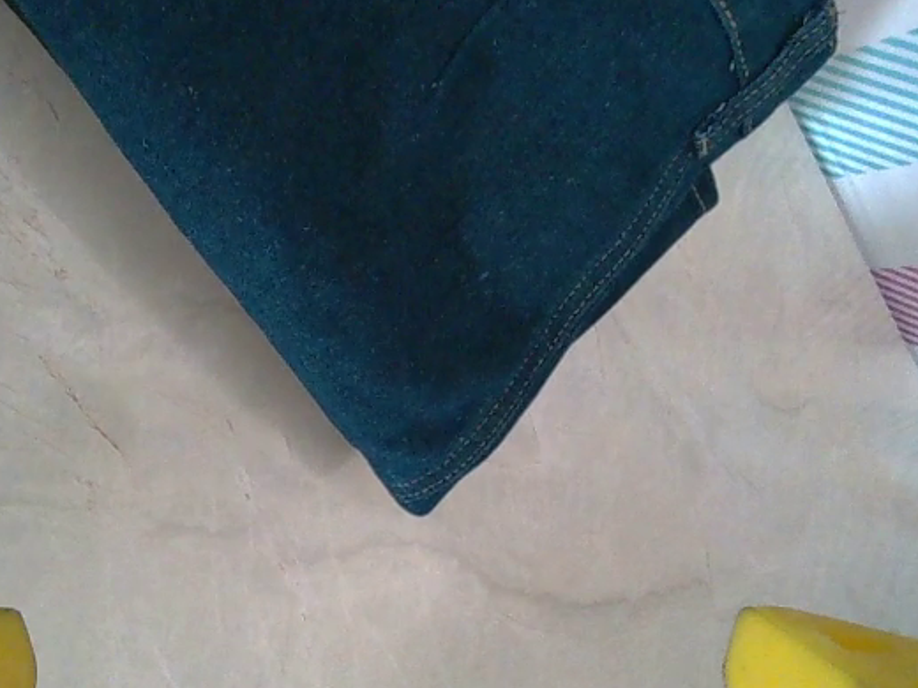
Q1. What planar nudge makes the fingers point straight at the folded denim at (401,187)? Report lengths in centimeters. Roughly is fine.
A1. Right by 1 cm / up by 4 cm

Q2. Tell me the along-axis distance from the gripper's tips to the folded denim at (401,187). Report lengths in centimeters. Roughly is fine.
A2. 13 cm

